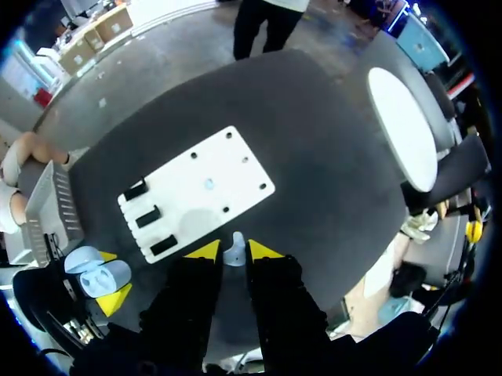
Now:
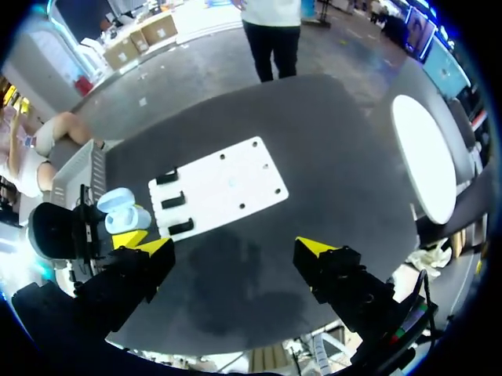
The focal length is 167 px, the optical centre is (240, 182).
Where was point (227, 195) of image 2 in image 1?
[207, 199]
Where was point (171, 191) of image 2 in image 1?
[143, 206]
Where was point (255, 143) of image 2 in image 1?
[229, 134]
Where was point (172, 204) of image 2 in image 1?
[148, 220]
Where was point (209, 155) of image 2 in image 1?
[178, 156]
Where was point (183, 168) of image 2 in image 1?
[151, 176]
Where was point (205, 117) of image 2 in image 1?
[167, 112]
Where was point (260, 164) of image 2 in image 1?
[238, 158]
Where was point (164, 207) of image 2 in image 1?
[140, 225]
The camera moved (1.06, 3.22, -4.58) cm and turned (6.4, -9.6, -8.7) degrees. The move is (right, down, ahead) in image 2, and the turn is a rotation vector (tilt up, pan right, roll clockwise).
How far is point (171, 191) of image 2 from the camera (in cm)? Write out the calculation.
Match in image 1: (143, 206)
Lens distortion: too large to triangulate
Depth ~ 36.3 cm
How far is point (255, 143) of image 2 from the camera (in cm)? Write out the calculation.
Match in image 1: (229, 134)
Lens distortion: small
With the camera's turn undone = (229, 134) rotated by (-6.4, 9.6, 8.7) degrees = (263, 154)
Parallax in y = 154 - 143 = 11 px
Pixels from centre = 154 - 182 = -28 px
Depth = (focal length * move down - pixels from centre * move ahead) / parallax = (167 * 3.22 - (-28) * (-4.58)) / 11 = (537.74 - 128.24) / 11 = 409.5 / 11 = 37.2 cm
